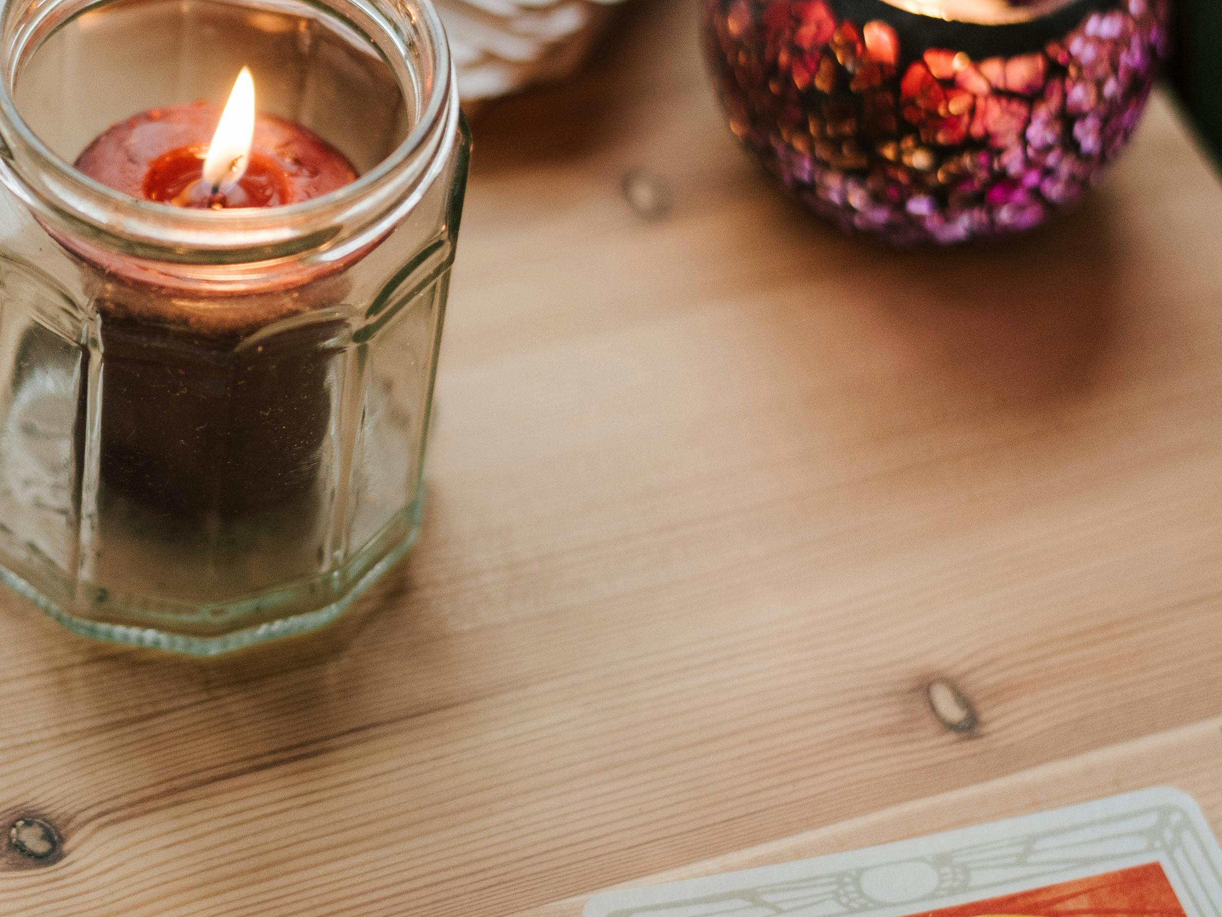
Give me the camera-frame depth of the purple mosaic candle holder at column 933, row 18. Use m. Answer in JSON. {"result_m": 0.472}
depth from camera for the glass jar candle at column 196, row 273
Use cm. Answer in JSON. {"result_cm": 41.9}
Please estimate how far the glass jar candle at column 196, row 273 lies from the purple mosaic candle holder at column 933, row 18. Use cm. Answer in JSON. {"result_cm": 12.1}
